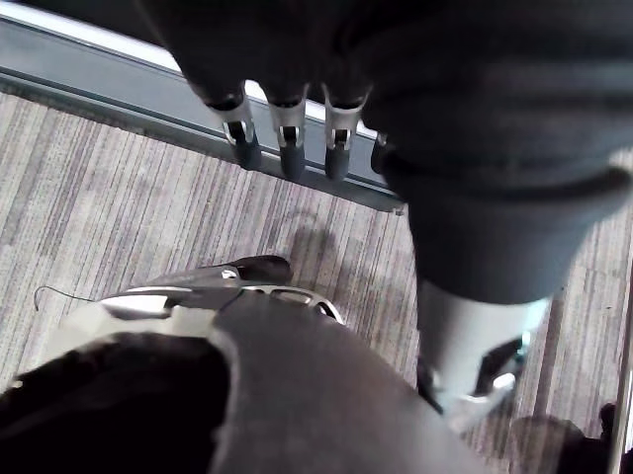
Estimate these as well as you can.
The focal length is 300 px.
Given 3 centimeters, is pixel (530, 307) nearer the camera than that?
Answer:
No.
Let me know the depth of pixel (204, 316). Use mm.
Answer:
118 millimeters.
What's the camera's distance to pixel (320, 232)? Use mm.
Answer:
605 millimeters.
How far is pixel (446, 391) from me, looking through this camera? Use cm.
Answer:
8.4 centimeters.
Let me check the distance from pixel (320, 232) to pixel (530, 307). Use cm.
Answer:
54.2 centimeters.
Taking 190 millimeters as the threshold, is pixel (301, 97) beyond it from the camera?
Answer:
No.
